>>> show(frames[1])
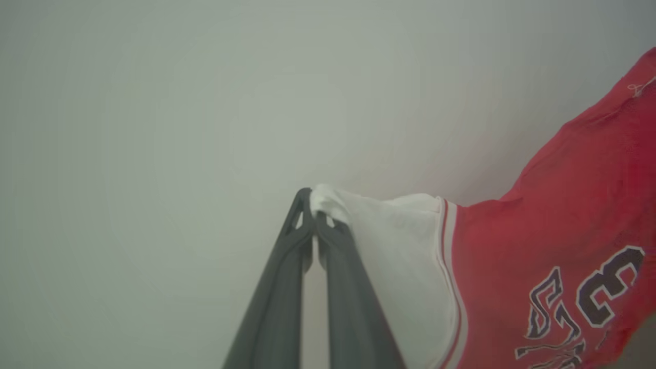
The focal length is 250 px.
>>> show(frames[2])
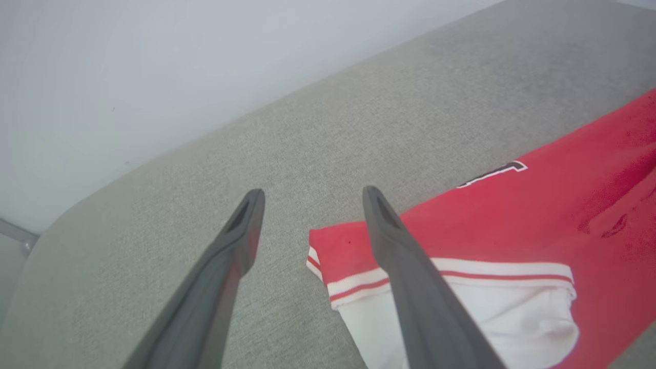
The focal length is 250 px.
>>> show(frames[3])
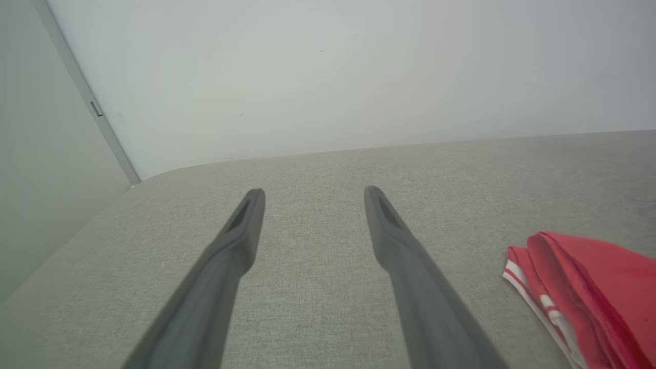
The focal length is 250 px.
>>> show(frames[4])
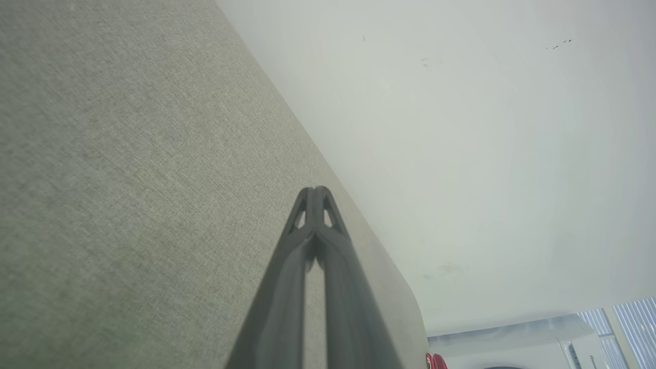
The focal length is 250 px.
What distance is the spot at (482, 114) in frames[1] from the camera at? Approximately 30.4 cm.
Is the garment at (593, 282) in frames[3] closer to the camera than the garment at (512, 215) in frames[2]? Yes.
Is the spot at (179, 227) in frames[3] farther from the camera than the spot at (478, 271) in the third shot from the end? Yes.
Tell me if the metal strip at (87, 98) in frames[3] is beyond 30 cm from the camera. Yes.
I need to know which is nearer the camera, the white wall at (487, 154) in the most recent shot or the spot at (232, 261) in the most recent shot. The spot at (232, 261) in the most recent shot.
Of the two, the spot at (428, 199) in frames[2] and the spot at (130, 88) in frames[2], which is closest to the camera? The spot at (428, 199) in frames[2].
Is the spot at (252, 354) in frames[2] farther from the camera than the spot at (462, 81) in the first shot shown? No.
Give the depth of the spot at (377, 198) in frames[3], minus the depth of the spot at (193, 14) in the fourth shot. -17.0 cm.
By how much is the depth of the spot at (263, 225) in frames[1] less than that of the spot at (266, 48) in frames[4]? 27.6 cm.
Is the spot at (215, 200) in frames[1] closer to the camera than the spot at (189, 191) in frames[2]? Yes.
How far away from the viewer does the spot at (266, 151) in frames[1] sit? Approximately 26.7 cm.
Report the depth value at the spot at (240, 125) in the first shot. Approximately 25.8 cm.
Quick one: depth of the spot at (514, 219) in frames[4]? Approximately 75.3 cm.
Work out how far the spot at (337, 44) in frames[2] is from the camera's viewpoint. Approximately 57.1 cm.
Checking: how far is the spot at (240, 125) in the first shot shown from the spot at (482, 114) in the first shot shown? Approximately 28.3 cm.
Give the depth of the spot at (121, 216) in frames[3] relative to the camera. Approximately 35.7 cm.
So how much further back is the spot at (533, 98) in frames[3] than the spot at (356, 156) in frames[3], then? Approximately 14.1 cm.
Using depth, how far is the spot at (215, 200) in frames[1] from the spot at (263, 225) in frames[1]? Approximately 5.7 cm.
